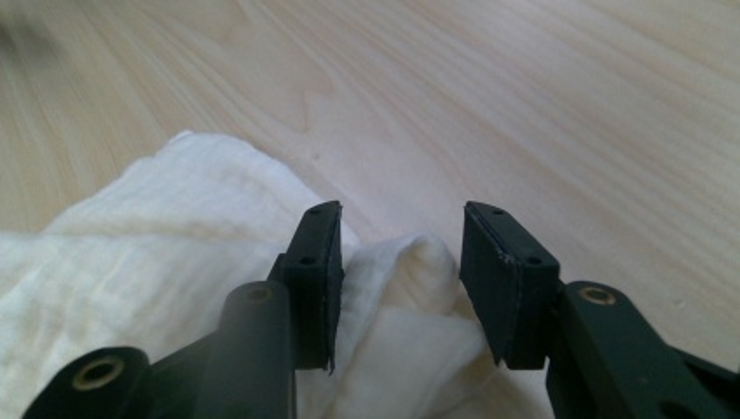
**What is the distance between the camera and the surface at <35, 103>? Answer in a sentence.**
The surface at <35, 103> sits about 20.2 centimeters away.

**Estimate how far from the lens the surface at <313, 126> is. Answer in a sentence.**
The depth is 16.2 centimeters.

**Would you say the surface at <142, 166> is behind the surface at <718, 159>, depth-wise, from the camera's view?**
yes

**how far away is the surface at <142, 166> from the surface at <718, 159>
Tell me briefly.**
Straight line: 21.0 centimeters.

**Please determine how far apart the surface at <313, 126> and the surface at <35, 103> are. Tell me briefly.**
Straight line: 16.1 centimeters.

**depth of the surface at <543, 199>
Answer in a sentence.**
That's 13.1 centimeters.

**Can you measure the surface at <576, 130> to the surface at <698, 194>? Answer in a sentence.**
My estimate is 4.3 centimeters.

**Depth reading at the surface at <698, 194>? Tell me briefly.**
Approximately 12.4 centimeters.

